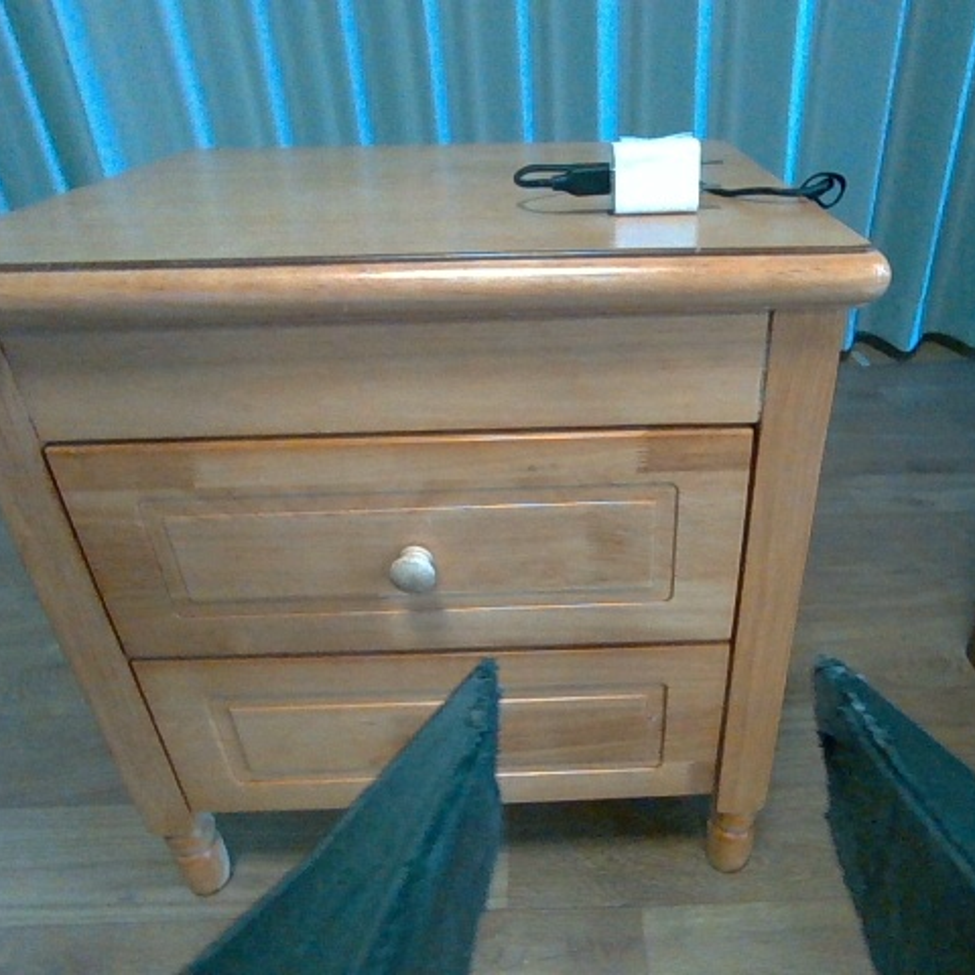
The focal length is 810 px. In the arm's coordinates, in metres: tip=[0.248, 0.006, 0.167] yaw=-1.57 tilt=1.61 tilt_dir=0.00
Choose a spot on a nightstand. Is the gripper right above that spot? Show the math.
Nightstand: pixel (417, 285)
Where the gripper would land: below the image
Offset right in the image ≈ -0.083 m
Offset up in the image ≈ 0.293 m
Image right, in the arm's axes = (cos(yaw), sin(yaw)) = (cos(-1.57), sin(-1.57)) = (0.001, -1.000)
Image up, in the arm's axes = (-sin(yaw), cos(yaw)) = (1.000, 0.001)
Move = offset right × image right + offset up × image up = -0.083 × (0.001, -1.000) + 0.293 × (1.000, 0.001) = (0.293, 0.083) m
Target = tip + move = (0.248, 0.006) + (0.293, 0.083) = (0.541, 0.089) m
Length of the move = √(0.293² + 0.083²) = 0.305 m
Lined up (within 0.02 m)? 0.305 ≥ 0.02, so no
